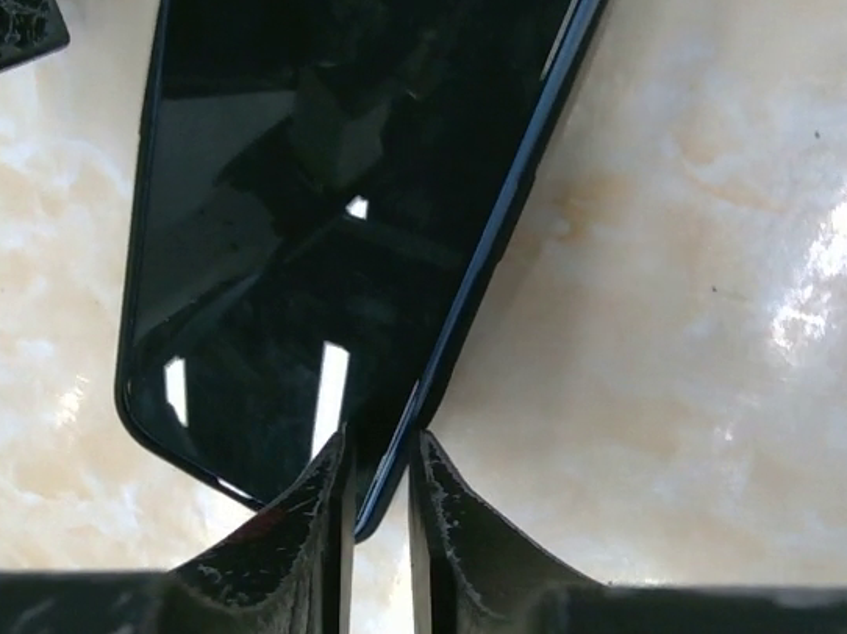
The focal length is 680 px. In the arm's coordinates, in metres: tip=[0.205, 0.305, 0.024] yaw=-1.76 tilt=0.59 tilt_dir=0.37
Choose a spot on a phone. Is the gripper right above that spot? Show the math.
Phone: pixel (358, 89)
Going straight down, the gripper lands at: (395, 429)
Error right in the picture ≈ -0.008 m
Error up in the picture ≈ 0.073 m
Picture right, in the arm's axes = (cos(yaw), sin(yaw)) = (cos(-1.76), sin(-1.76)) = (-0.188, -0.982)
Picture up, in the arm's axes = (-sin(yaw), cos(yaw)) = (0.982, -0.188)
Move = error right × picture right + error up × picture up = -0.008 × (-0.188, -0.982) + 0.073 × (0.982, -0.188) = (0.073, -0.006) m
Goal = tip + move = (0.205, 0.305) + (0.073, -0.006) = (0.278, 0.299) m
Distance to move = √(0.073² + (-0.006)²) = 0.073 m
Lined up (within 0.02 m)? 0.073 ≥ 0.02, so no
